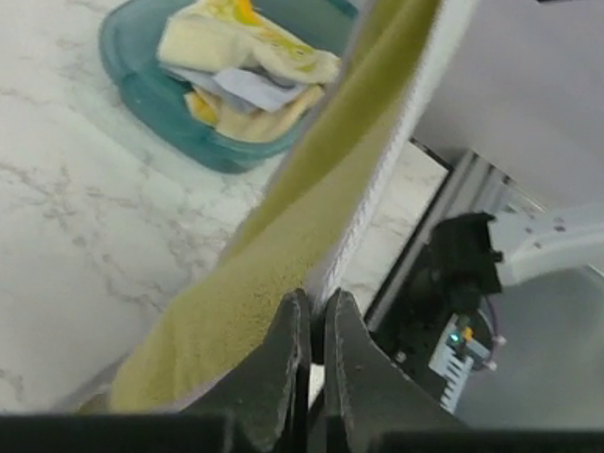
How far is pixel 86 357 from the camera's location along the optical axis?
0.556m

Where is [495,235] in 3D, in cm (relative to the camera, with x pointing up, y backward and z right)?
(-0.9, -60.6, 19.5)

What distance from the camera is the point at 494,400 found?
0.695 meters

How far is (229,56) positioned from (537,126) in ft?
1.457

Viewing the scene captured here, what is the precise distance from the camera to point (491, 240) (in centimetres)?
60.7

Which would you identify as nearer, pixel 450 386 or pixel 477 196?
pixel 450 386

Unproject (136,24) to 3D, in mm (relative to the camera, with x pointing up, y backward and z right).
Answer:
(232, -702, -190)

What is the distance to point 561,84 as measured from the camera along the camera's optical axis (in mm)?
799

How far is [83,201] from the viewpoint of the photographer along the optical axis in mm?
638

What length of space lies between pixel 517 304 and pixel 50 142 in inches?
23.64

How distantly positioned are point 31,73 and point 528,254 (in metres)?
0.575

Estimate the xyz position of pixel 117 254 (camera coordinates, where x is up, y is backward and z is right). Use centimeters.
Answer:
(-2.8, -62.1, -18.5)

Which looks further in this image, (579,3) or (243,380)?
(579,3)

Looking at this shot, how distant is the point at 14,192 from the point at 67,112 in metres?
0.121

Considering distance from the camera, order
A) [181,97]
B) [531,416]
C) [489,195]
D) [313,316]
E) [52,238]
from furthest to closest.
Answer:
[489,195], [181,97], [531,416], [52,238], [313,316]

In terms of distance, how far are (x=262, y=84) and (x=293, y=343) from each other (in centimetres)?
61.8

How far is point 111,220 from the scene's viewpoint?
63.9 cm

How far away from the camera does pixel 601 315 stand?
837 mm

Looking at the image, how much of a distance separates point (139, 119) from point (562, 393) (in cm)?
60.5

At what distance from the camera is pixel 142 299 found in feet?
1.986

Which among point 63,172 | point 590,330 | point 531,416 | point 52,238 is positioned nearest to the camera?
point 52,238

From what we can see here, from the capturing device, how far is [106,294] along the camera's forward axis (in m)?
0.595

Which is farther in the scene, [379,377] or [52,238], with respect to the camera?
[52,238]
